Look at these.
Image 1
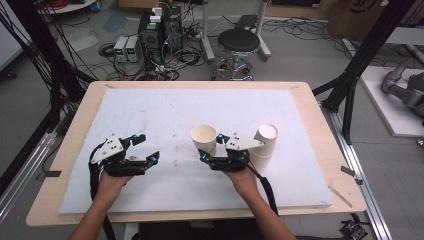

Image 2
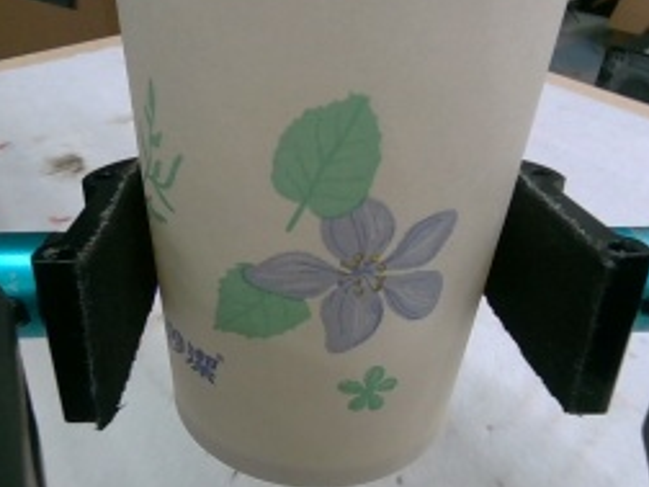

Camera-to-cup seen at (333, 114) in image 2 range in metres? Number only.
0.07
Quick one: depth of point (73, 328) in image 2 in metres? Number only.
0.07
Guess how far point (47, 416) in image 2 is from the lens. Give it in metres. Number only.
0.18
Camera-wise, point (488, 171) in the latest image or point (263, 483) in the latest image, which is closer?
point (488, 171) in the latest image
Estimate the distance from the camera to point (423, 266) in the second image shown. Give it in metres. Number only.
0.08
